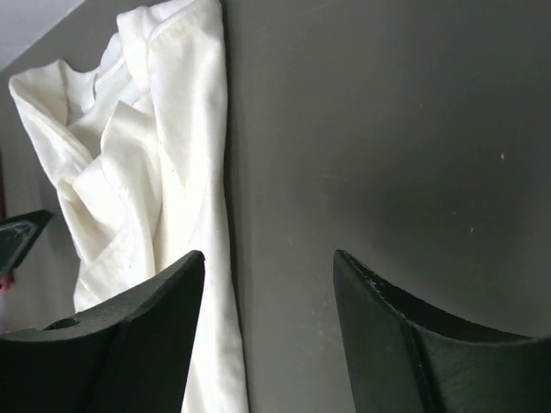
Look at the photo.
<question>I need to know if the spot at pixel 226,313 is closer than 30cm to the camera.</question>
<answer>yes</answer>
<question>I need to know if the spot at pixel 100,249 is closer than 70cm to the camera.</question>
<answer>yes</answer>
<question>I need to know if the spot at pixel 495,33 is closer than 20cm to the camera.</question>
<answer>yes</answer>
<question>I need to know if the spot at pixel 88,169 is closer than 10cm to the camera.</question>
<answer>no</answer>
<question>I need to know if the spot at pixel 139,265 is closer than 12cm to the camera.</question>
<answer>no</answer>
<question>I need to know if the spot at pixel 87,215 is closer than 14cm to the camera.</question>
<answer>no</answer>
